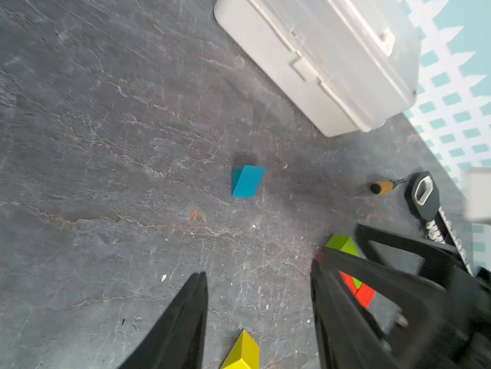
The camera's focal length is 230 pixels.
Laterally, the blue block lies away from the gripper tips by 1.0 cm to the left.
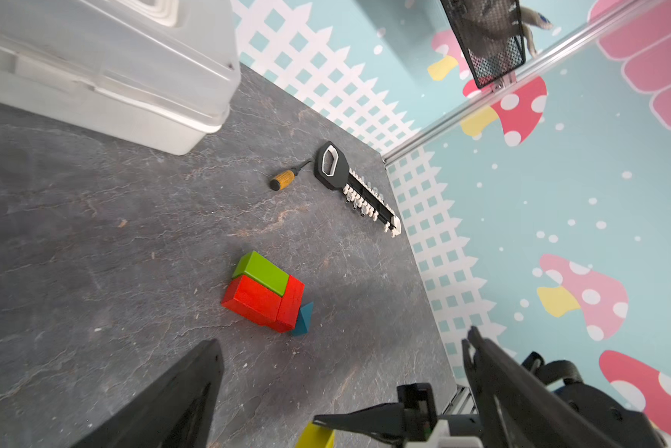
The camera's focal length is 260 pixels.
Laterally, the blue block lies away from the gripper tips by 4.7 cm to the left.
